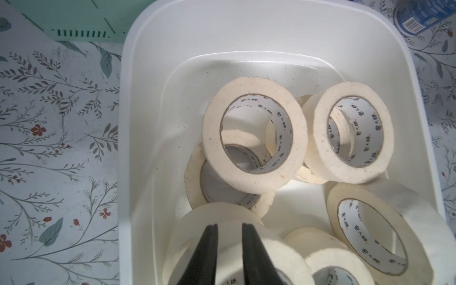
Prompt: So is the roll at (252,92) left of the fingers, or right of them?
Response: right

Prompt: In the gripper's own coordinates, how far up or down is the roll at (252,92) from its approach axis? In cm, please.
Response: 5.5 up

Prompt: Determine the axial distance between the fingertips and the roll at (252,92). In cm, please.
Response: 11.3

